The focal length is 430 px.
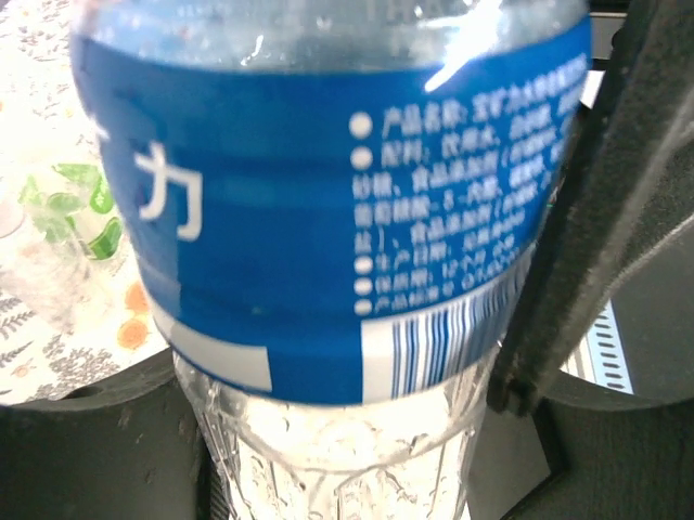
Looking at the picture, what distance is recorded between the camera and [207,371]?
71 mm

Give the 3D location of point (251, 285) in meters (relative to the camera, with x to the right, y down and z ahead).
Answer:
(-0.013, 0.003, 0.058)

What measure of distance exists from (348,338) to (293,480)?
0.120 ft

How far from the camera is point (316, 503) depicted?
0.081 meters

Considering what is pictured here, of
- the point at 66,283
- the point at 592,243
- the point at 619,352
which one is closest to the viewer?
the point at 592,243

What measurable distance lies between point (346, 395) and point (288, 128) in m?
0.040

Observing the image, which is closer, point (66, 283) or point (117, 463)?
point (117, 463)

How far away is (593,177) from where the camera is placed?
53 millimetres

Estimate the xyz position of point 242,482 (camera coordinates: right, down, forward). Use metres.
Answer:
(-0.021, 0.046, 0.087)

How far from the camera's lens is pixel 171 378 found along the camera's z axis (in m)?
0.078

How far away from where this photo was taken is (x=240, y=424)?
75 mm

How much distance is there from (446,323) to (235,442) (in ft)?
0.151

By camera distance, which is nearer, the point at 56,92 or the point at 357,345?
the point at 357,345

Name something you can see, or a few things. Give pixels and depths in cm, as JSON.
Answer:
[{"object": "label", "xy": [326, 217], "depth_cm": 5.2}, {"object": "green-tinted bottle", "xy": [68, 217], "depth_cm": 34.0}]

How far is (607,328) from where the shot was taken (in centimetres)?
46.6

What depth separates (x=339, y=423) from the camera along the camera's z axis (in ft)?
0.228

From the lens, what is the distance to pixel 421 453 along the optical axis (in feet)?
0.259

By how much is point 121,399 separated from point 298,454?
0.031 meters
